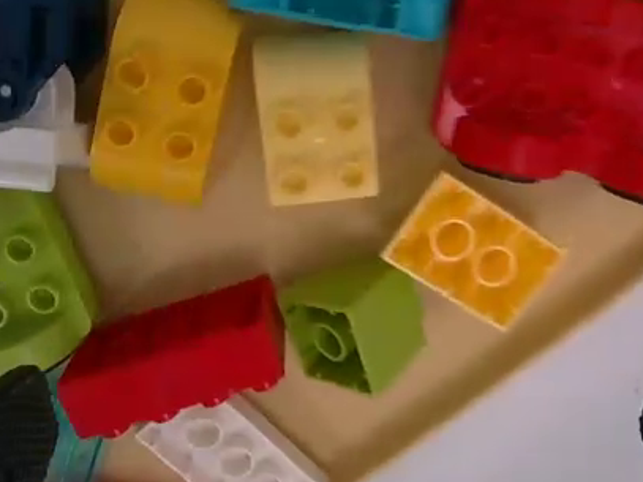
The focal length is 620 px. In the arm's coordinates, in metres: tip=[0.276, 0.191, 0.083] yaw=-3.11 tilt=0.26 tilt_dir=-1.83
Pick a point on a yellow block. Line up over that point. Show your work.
Yellow block: pixel (312, 79)
Going straight down, the gripper lands at: (324, 210)
Gap right in the picture ≈ -0.004 m
Gap up in the picture ≈ 0.043 m
Picture right, in the arm's axes = (cos(yaw), sin(yaw)) = (cos(-3.11), sin(-3.11)) = (-1.000, -0.032)
Picture up, in the arm's axes = (-sin(yaw), cos(yaw)) = (0.032, -1.000)
Move = gap right × picture right + gap up × picture up = -0.004 × (-1.000, -0.032) + 0.043 × (0.032, -1.000) = (0.005, -0.043) m
New position = tip + move = (0.276, 0.191) + (0.005, -0.043) = (0.281, 0.148) m
Distance to move = √(0.005² + (-0.043)²) = 0.043 m
Lined up already (within 0.02 m)? 0.043 ≥ 0.02, so no
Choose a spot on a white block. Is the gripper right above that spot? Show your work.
White block: pixel (225, 448)
Going straight down, the gripper lands at: (324, 210)
Gap right in the picture ≈ -0.037 m
Gap up in the picture ≈ -0.083 m
Picture right, in the arm's axes = (cos(yaw), sin(yaw)) = (cos(-3.11), sin(-3.11)) = (-1.000, -0.032)
Picture up, in the arm's axes = (-sin(yaw), cos(yaw)) = (0.032, -1.000)
Move = gap right × picture right + gap up × picture up = -0.037 × (-1.000, -0.032) + (-0.083) × (0.032, -1.000) = (0.034, 0.084) m
New position = tip + move = (0.276, 0.191) + (0.034, 0.084) = (0.310, 0.275) m
Distance to move = √(0.034² + 0.084²) = 0.091 m
Lined up (within 0.02 m)? 0.091 ≥ 0.02, so no
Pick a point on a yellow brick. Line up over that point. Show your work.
Yellow brick: pixel (174, 37)
Going straight down, the gripper lands at: (324, 210)
Gap right in the picture ≈ -0.040 m
Gap up in the picture ≈ 0.055 m
Picture right, in the arm's axes = (cos(yaw), sin(yaw)) = (cos(-3.11), sin(-3.11)) = (-1.000, -0.032)
Picture up, in the arm's axes = (-sin(yaw), cos(yaw)) = (0.032, -1.000)
Move = gap right × picture right + gap up × picture up = -0.040 × (-1.000, -0.032) + 0.055 × (0.032, -1.000) = (0.042, -0.054) m
New position = tip + move = (0.276, 0.191) + (0.042, -0.054) = (0.318, 0.137) m
Distance to move = √(0.042² + (-0.054)²) = 0.068 m
Lined up already (within 0.02 m)? 0.068 ≥ 0.02, so no
